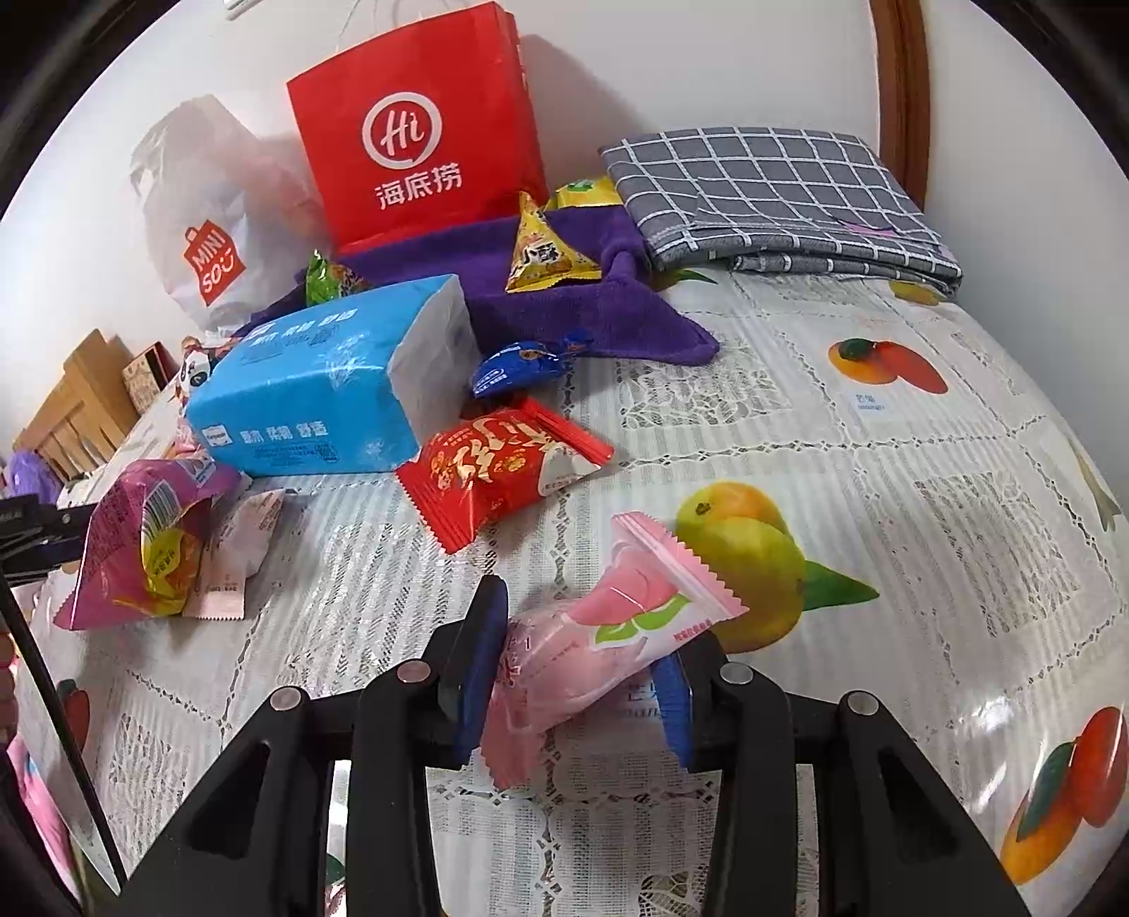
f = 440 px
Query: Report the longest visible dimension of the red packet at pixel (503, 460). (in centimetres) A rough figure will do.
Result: 7 cm.
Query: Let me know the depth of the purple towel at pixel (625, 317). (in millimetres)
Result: 206 mm.
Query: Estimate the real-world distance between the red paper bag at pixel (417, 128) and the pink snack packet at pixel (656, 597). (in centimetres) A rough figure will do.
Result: 44 cm.
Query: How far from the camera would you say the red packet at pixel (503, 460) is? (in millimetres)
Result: 145 mm.
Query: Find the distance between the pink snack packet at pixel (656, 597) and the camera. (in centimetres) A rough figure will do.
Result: 10 cm.
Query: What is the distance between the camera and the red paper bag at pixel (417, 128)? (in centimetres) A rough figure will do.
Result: 29 cm.
